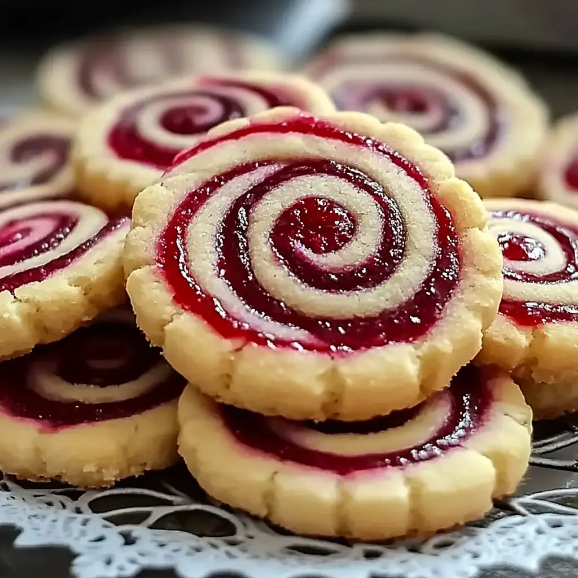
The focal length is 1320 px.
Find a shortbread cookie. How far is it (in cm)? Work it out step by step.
Position in the image: (312, 266)
Opposite edges: (127, 249), (500, 284)
Size in the image = sqrt((500 - 127)^2 + (284 - 249)^2) = 375 px
Physical size ≈ 6.2 cm
Depth = focal length * physical size / size in the image = 1320 * 6.2 / 375 = 21.8 cm
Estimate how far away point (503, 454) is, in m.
0.211
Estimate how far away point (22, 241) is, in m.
0.241
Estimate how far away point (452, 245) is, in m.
0.222
